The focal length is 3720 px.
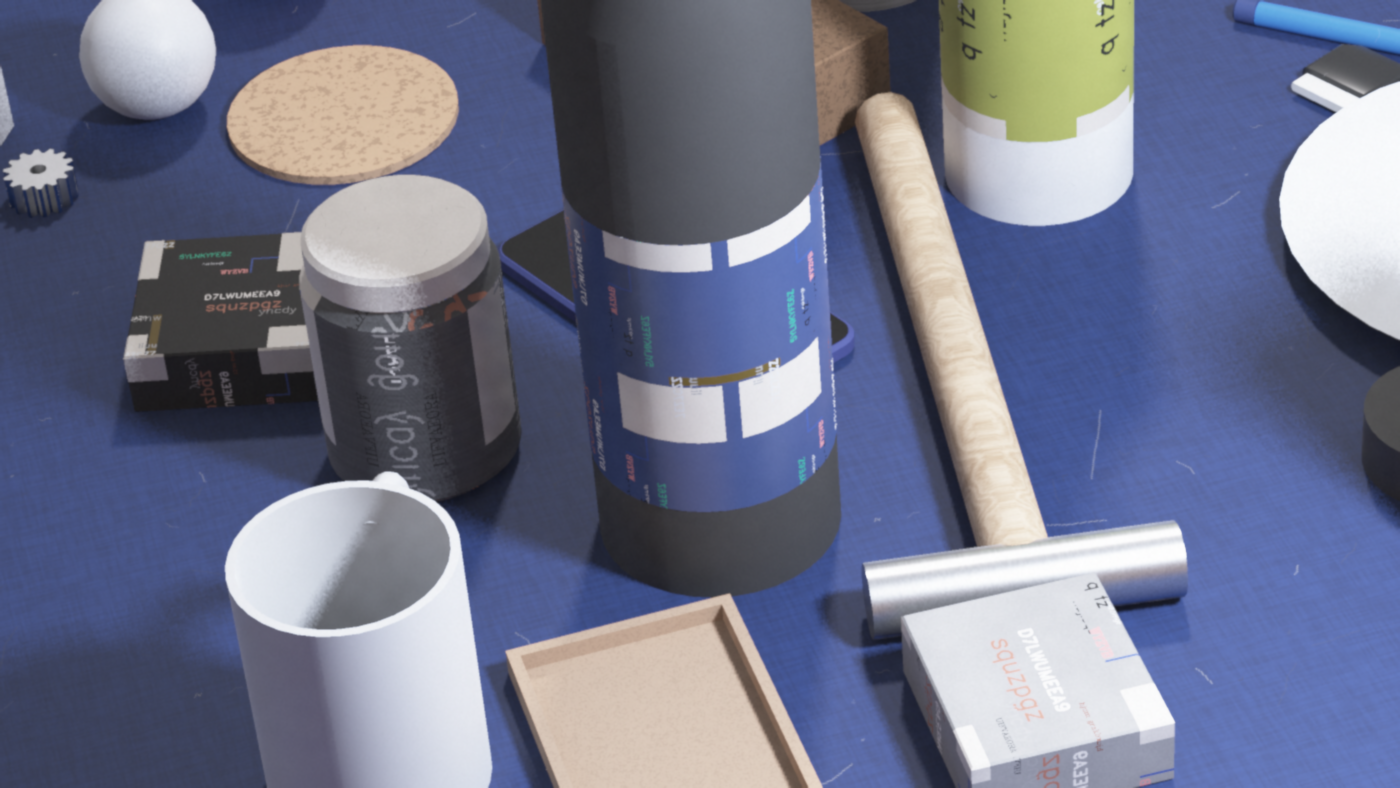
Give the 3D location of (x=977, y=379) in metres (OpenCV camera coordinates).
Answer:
(0.102, -0.005, 1.365)

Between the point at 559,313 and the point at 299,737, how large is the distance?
0.300m

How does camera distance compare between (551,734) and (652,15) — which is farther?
(551,734)

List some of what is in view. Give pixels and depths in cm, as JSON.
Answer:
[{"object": "jar", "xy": [409, 335], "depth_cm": 131.6}, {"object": "mug", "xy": [366, 677], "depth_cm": 118.1}]

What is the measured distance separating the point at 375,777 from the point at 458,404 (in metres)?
0.180

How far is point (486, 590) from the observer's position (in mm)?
1331

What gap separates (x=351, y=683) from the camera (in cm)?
118.2

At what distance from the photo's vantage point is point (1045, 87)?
4.718 ft

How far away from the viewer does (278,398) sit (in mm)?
1421

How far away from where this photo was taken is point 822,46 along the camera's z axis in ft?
4.979

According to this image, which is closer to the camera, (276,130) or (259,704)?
(259,704)

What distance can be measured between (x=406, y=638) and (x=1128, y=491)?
0.996 ft

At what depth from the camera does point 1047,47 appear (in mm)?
1427

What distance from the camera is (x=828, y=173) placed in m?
1.517

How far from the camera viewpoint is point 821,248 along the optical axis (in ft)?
4.147

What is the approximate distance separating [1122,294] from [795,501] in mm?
202

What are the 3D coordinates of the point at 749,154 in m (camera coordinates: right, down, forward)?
(0.016, -0.078, 1.207)
